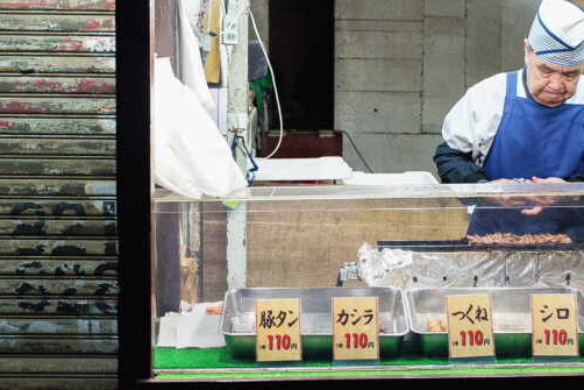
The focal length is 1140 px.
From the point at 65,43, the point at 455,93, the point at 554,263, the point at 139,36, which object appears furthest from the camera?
the point at 455,93

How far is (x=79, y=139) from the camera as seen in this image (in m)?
5.25

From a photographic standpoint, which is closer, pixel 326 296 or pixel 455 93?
pixel 326 296

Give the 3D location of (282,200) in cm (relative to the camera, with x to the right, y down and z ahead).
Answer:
(-3, 2, 374)

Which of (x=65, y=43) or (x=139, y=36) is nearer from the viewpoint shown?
(x=139, y=36)

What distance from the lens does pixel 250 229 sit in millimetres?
3695

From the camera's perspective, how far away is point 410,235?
3989mm

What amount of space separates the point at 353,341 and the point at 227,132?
2.56m

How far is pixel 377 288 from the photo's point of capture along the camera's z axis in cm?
384

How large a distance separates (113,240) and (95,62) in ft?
2.69

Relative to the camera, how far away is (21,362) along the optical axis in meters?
5.38

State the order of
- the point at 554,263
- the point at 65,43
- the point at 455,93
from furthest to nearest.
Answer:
the point at 455,93
the point at 65,43
the point at 554,263

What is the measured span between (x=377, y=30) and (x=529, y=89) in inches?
208

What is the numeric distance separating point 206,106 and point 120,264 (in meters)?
1.64

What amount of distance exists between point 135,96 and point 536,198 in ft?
4.69

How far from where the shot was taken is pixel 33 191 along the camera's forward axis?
5276mm

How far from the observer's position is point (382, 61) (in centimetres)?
1085

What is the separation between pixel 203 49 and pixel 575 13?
1.77 meters

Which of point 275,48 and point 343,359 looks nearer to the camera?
point 343,359

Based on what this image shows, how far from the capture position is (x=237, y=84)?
5.84 meters

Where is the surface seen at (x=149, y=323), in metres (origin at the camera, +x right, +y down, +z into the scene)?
(-0.42, 0.38, 3.35)

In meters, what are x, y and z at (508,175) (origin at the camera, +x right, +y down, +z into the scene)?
(1.09, -0.10, 5.71)

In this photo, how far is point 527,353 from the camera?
344 centimetres
